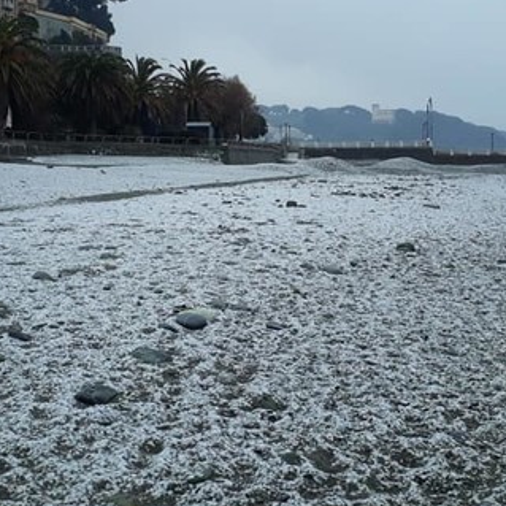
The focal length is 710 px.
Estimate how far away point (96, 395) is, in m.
4.230
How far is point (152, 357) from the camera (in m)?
4.871
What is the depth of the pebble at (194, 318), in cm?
558.2
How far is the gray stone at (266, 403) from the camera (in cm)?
434.6
